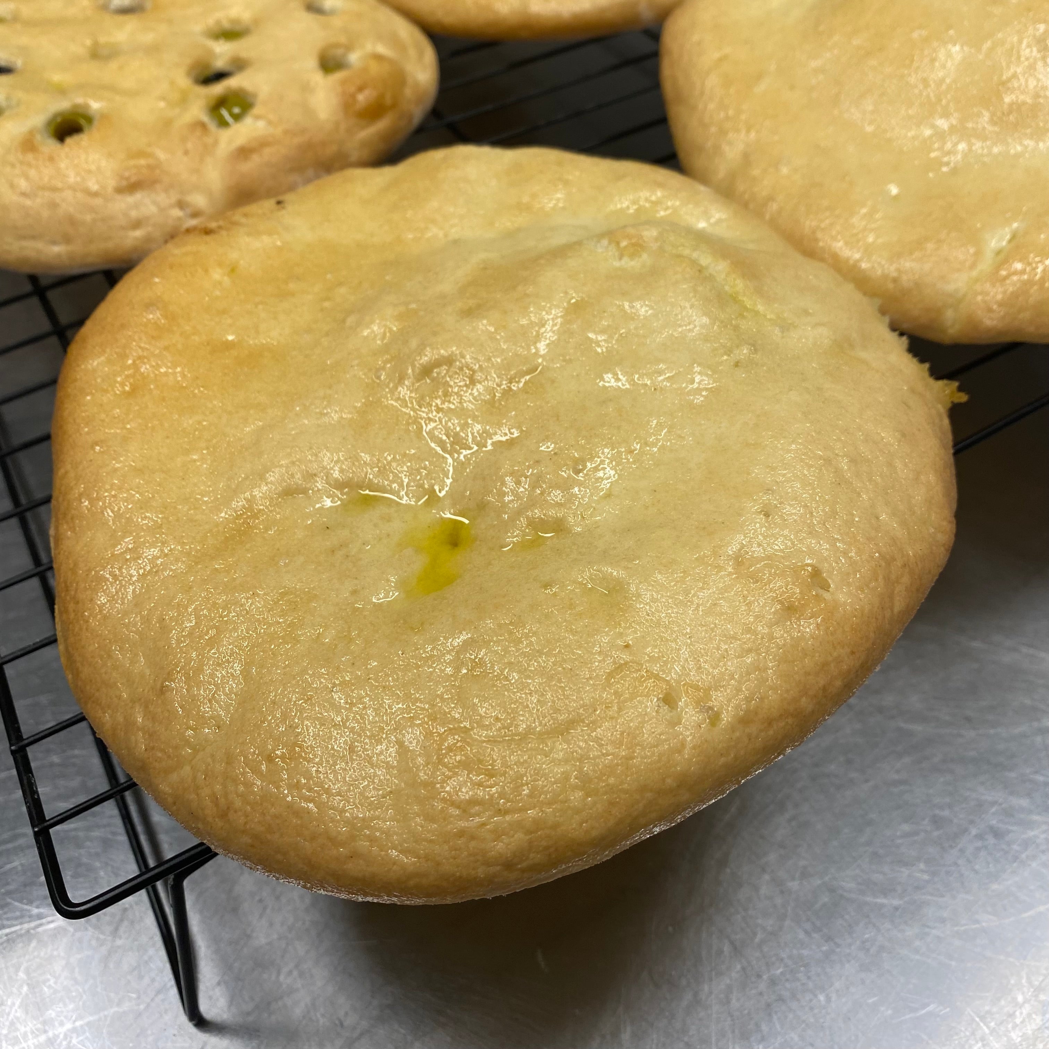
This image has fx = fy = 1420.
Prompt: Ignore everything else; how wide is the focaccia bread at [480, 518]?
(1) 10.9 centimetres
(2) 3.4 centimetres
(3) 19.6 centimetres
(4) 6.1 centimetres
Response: 3

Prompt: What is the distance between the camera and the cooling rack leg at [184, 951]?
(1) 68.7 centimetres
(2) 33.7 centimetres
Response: 2

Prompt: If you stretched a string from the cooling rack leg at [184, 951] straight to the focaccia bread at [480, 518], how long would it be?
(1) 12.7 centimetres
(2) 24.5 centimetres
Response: 1

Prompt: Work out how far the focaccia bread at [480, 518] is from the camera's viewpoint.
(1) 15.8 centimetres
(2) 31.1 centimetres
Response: 2

